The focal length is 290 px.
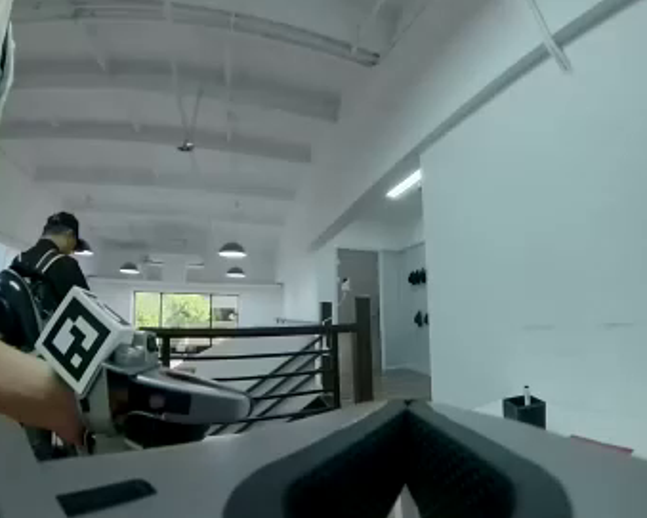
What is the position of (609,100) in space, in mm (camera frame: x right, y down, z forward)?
(607, -376, 392)

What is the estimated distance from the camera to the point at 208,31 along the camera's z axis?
1.60m

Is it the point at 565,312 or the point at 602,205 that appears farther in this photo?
the point at 565,312

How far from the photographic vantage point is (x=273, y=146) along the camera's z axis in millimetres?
3039

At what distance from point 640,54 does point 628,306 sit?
1.870ft

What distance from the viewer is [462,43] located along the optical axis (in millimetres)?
832

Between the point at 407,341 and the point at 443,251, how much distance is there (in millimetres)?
2567

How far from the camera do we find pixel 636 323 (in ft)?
1.18

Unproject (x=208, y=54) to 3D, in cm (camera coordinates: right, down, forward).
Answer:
(-86.1, -138.8, 180.9)

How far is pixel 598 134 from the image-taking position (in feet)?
1.42

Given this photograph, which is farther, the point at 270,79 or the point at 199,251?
the point at 199,251

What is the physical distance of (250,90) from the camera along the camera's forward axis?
2.20 meters

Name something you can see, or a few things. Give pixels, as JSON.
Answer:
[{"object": "pen holder", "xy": [527, 410]}]

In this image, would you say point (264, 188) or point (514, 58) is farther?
point (264, 188)

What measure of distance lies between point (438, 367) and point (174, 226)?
3.94m

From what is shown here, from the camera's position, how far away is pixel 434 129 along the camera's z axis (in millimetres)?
1016

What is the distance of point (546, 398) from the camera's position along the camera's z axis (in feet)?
1.88

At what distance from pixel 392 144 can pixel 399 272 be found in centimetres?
229.6
